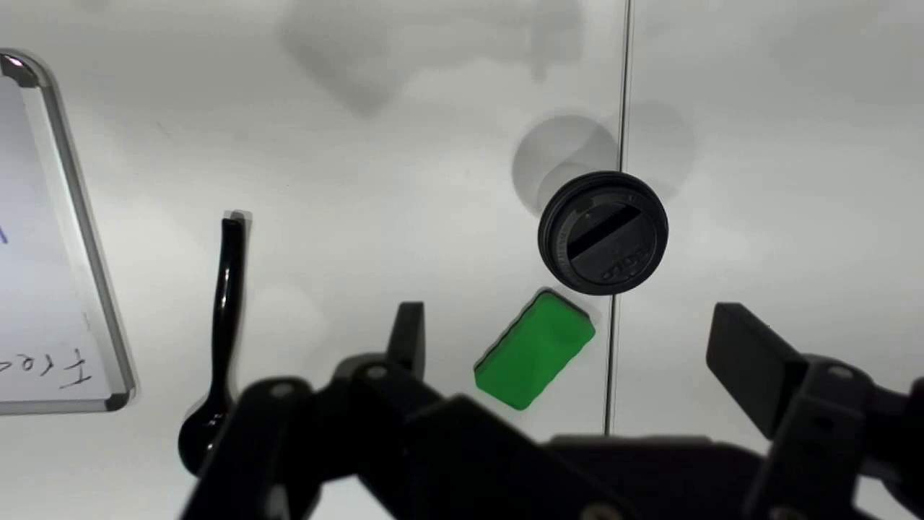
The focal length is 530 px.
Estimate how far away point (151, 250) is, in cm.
39.7
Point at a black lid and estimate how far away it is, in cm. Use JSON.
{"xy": [604, 235], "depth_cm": 31.1}
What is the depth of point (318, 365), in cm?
44.3
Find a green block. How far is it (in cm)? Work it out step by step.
Pixel: (535, 352)
Edges: (493, 397), (574, 304)
Size in pixels = √((574 - 493)² + (397 - 304)²) = 123 px
Physical size ≈ 10.5 cm
Depth = focal length × physical size / size in pixels = 530 × 10.5 / 123 = 45.2 cm
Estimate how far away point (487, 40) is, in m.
0.362
